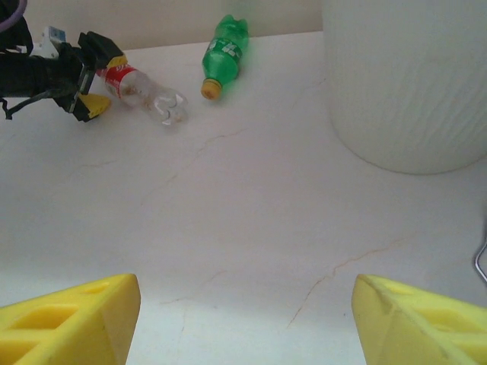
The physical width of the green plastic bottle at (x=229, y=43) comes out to 5.7 cm.
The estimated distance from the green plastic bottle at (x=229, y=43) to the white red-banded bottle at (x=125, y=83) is 18.6 cm.
